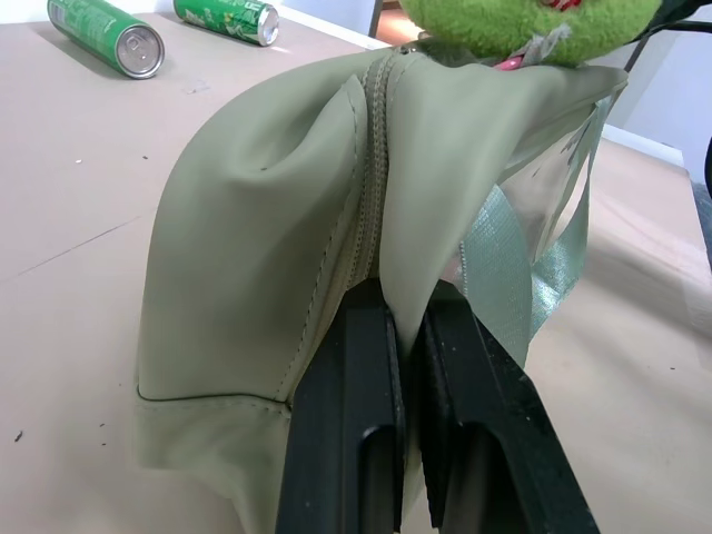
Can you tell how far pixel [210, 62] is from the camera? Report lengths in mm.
515

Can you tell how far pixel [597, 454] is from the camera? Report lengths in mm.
214

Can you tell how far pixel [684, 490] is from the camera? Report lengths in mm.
209

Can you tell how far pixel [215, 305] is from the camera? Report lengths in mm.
97

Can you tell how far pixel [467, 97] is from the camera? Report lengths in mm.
87

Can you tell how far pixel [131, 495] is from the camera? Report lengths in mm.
159

